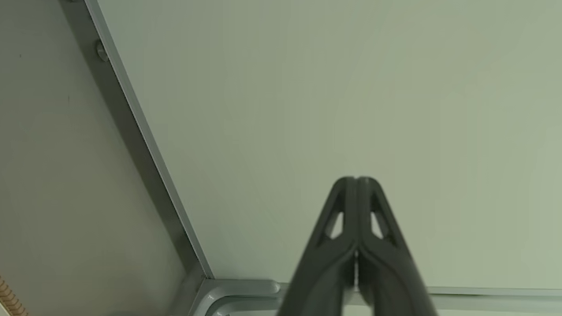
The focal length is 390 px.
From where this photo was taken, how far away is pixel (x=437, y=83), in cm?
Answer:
55.4
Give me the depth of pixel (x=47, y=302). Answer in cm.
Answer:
61.1
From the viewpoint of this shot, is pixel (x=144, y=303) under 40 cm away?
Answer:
Nope.
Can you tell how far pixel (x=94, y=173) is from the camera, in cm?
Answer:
71.1
